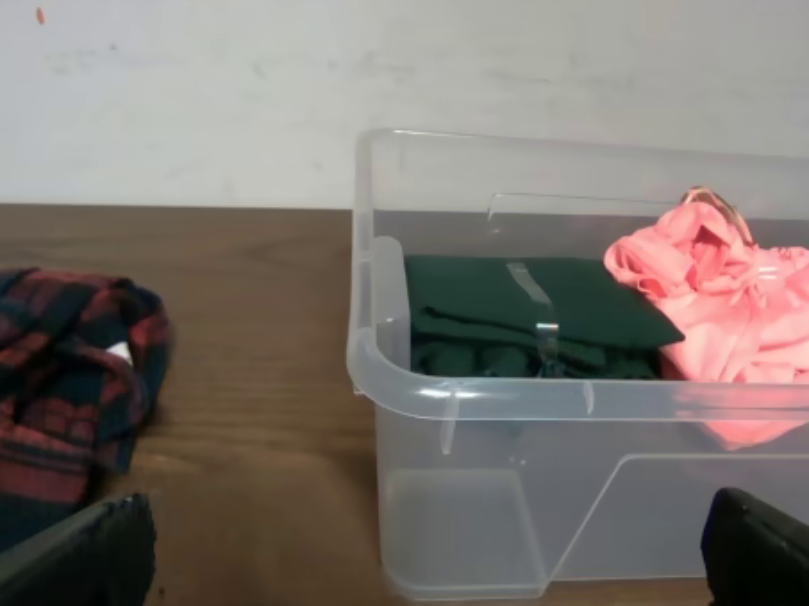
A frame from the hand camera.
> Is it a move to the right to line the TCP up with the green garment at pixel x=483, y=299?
Yep.
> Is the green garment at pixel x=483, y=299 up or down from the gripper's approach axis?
Down.
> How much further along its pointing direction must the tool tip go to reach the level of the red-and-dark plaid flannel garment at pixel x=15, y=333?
18.8 cm.
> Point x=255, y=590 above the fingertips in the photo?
Nope.
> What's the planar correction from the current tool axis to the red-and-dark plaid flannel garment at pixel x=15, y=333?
20.5 cm left, 6.4 cm down.
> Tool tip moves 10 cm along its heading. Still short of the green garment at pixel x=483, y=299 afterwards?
Yep.
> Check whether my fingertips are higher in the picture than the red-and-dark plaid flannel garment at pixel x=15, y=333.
Nope.
